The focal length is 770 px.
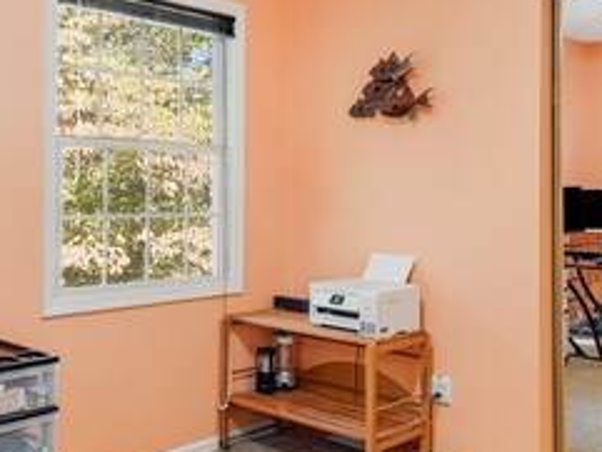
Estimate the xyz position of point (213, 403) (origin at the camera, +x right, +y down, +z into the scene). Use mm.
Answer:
(-439, 858, 3748)

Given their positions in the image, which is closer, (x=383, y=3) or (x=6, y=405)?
(x=6, y=405)

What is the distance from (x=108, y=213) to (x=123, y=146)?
1.02 ft

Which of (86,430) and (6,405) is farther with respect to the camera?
(86,430)

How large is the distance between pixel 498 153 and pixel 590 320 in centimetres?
79

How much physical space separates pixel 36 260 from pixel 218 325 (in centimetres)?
108

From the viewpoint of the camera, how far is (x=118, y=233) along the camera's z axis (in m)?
3.40

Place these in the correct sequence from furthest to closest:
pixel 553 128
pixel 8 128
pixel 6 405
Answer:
pixel 553 128, pixel 8 128, pixel 6 405

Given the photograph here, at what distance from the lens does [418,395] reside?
3642 millimetres

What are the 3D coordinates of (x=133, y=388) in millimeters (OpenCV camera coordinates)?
(-749, 716, 3361)

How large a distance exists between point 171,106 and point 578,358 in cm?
209

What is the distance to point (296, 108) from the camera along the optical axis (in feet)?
13.6

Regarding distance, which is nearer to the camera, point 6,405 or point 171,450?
point 6,405

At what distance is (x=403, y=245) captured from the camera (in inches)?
147

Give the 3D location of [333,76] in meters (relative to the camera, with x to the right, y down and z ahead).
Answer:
(0.15, -0.77, 3.98)

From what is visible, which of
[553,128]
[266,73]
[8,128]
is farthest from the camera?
[266,73]

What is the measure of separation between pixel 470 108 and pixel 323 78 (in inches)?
33.2

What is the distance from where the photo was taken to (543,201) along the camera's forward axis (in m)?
3.34

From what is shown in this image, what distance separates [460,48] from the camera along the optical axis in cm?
353

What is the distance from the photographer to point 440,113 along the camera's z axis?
11.8 ft

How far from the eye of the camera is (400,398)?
3728 millimetres

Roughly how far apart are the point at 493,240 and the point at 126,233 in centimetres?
160

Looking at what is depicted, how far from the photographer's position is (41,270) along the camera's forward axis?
2.99 meters
